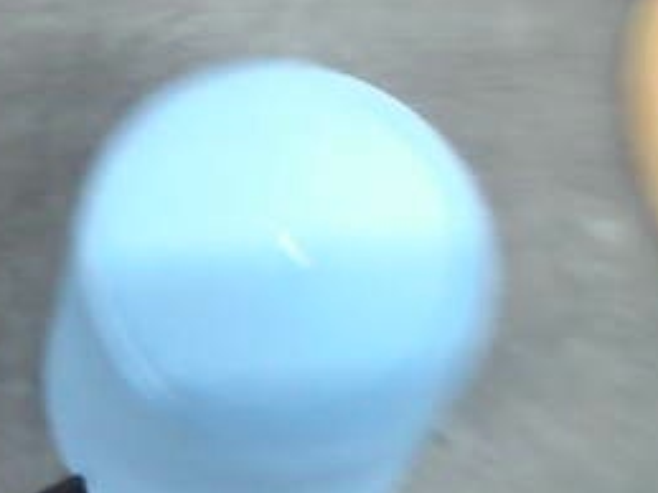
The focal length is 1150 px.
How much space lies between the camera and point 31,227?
277 millimetres

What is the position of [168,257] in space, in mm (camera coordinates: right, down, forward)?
(-22, 2, 165)

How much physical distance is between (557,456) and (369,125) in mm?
133

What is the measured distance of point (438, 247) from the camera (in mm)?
170

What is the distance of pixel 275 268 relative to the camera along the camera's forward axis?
0.17m

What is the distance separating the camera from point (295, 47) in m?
0.30

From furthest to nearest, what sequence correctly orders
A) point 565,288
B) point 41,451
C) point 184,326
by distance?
point 565,288 > point 41,451 > point 184,326

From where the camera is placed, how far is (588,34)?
30.8 centimetres

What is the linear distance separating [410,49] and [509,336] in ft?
0.26

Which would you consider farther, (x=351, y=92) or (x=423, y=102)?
(x=423, y=102)

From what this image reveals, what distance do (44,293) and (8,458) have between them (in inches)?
1.44

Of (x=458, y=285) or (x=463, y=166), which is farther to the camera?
(x=463, y=166)

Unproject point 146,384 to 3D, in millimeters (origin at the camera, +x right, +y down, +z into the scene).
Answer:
(-24, 19, 162)

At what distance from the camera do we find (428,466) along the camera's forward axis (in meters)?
0.27

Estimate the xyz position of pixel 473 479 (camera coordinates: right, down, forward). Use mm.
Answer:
(34, 55, 273)

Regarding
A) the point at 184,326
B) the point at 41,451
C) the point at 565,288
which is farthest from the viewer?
the point at 565,288

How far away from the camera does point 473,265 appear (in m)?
0.17

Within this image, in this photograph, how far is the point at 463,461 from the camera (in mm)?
274

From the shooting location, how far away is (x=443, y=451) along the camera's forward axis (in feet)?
0.90

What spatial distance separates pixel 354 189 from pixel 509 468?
127mm

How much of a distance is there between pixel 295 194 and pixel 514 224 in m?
0.13

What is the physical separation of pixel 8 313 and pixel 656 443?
0.507ft
